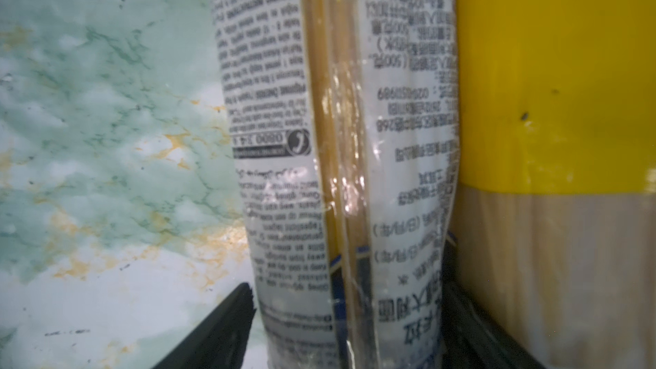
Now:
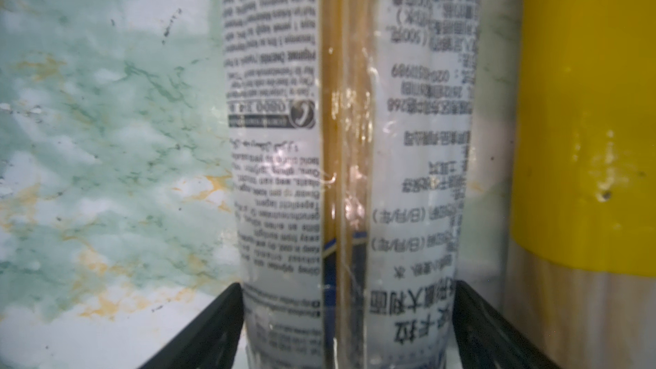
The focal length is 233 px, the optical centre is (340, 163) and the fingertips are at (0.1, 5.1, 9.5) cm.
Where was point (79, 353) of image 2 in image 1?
[54, 313]
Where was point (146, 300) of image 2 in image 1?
[114, 259]
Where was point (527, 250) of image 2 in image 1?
[468, 185]
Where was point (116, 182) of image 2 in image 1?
[83, 145]
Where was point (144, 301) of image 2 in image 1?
[112, 260]
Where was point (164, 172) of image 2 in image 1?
[126, 133]
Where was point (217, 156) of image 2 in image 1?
[175, 115]
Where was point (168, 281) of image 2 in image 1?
[133, 240]
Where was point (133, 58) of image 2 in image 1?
[93, 23]
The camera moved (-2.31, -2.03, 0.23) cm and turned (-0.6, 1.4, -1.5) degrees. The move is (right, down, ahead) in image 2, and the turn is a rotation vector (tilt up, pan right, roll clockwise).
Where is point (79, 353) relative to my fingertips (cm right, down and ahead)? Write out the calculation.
Match in image 1: (54, 313)
Lens distortion: small
Without the rotation = (54, 313) rotated by (0.6, -1.4, 1.5) degrees = (37, 306)
Parallax in y = 306 - 353 = -47 px
Pixels from centre = 306 - 163 = 143 px
Depth = (focal length × move down - pixels from centre × move ahead) / parallax = (233 × (-2.03) - 143 × 0.23) / (-47) = (-472.99 - 32.89) / (-47) = -505.88 / (-47) = 10.8 cm
Right of the camera ≈ -12.2 cm
Down from the camera ≈ 8.2 cm
From the fingertips = (right, down, depth) - fingertips = (-12.2, 8.2, 10.8) - (0.1, 5.1, 9.5) = (-12.3, 3.1, 1.3) cm
If I closed now, would that point be between the fingertips? no
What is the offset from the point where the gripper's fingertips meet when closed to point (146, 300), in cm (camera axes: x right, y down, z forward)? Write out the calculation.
Match in image 1: (114, 259)
Lens distortion: small
Without the rotation = (114, 259) rotated by (0.6, -1.4, 1.5) degrees = (101, 252)
Parallax in y = 252 - 300 = -48 px
Pixels from centre = 252 - 163 = 89 px
Depth = (focal length × move down - pixels from centre × move ahead) / parallax = (233 × (-2.03) - 89 × 0.23) / (-48) = (-472.99 - 20.47) / (-48) = -493.46 / (-48) = 10.3 cm
Right of the camera ≈ -8.7 cm
Down from the camera ≈ 5.7 cm
From the fingertips = (right, down, depth) - fingertips = (-8.7, 5.7, 10.3) - (0.1, 5.1, 9.5) = (-8.8, 0.6, 0.8) cm
If I closed now, would that point be between the fingertips? no
